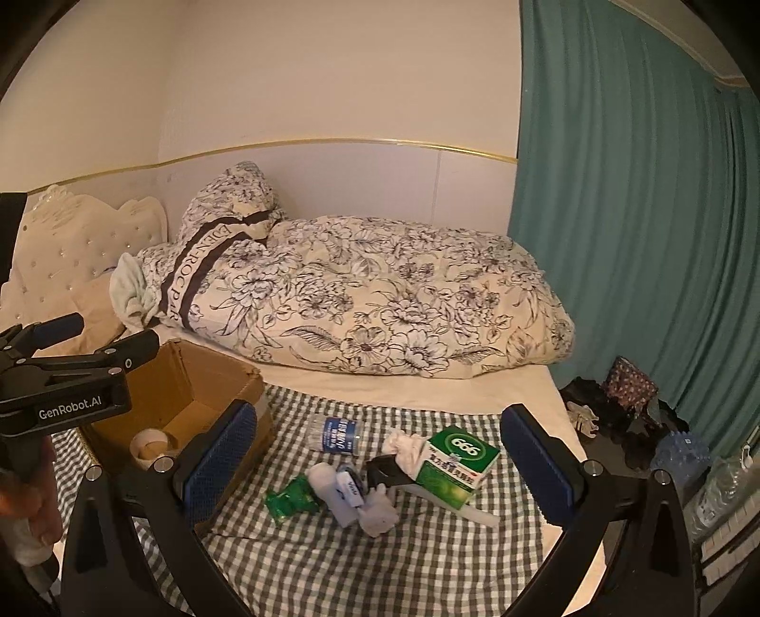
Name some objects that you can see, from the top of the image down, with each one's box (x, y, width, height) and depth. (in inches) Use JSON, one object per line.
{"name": "floral duvet", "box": [138, 162, 436, 216], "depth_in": 26.6}
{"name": "cardboard box", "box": [80, 339, 193, 172], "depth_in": 18.7}
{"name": "clear plastic bottle", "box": [307, 414, 59, 43], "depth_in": 17.0}
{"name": "green medicine box", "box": [415, 425, 85, 84], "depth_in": 13.4}
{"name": "crumpled white tissue", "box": [381, 428, 47, 52], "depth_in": 15.2}
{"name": "tape roll", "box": [129, 429, 42, 41], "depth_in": 14.8}
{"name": "black plastic object", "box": [365, 454, 49, 35], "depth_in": 15.4}
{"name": "white plastic bottle", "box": [306, 462, 53, 66], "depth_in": 14.2}
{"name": "green plastic packaging", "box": [265, 474, 55, 52], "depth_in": 13.5}

